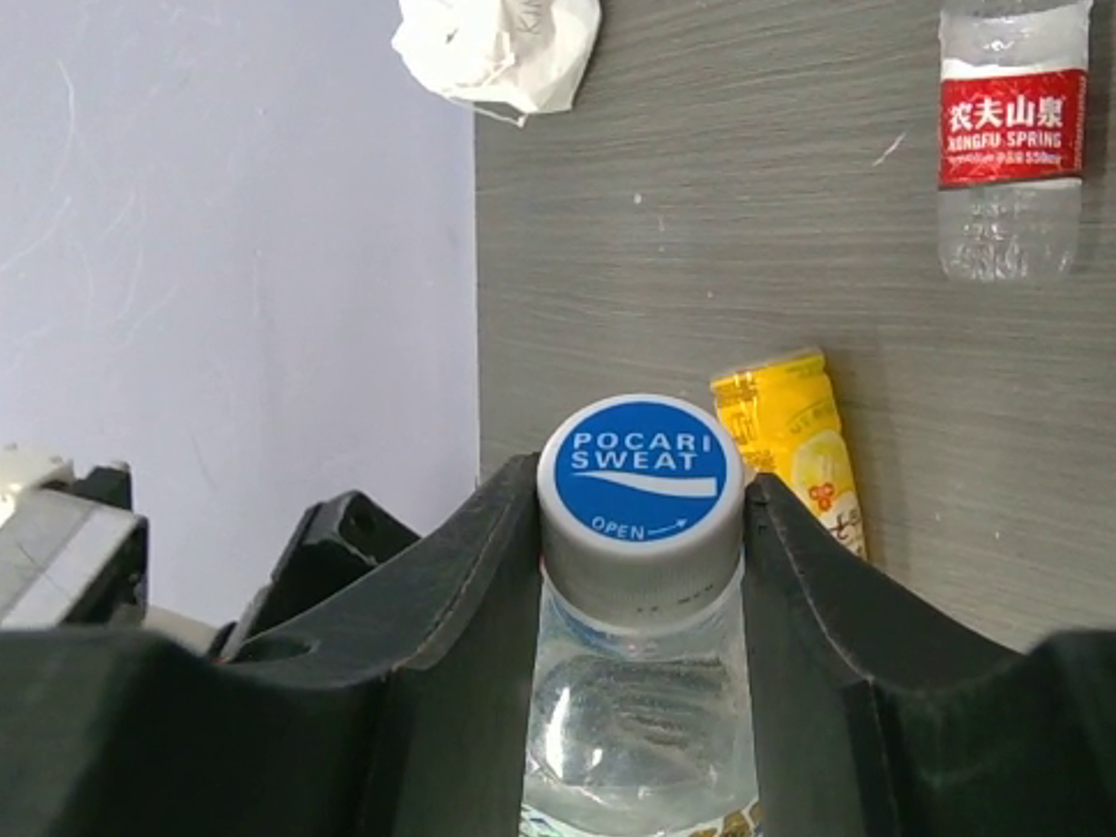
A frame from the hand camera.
Prompt: If the image is covered over from the top downward, is the red label at (x=1008, y=127) hidden before the blue-white label at (x=639, y=466)?
Response: Yes.

Prompt: A robot must reject the incorrect claim about distance to the camera. Which does it reject: the red label at (x=1008, y=127) is nearer or the blue-white label at (x=639, y=466) is nearer?
Response: The red label is nearer.

Prompt: Which is horizontally closer to the right edge of the image, the blue-white label at (x=639, y=466) or the red label at (x=1008, y=127)?
Response: The red label.

Prompt: Moving leftward in the image from the red label at (x=1008, y=127), is the gripper heading toward or away from the blue-white label at (x=639, y=466)?
Response: Toward.

Prompt: If this were one lens of a stereo pair, which would show the smaller disparity between left and right images: the blue-white label at (x=639, y=466) or the red label at (x=1008, y=127)?
Response: The red label.

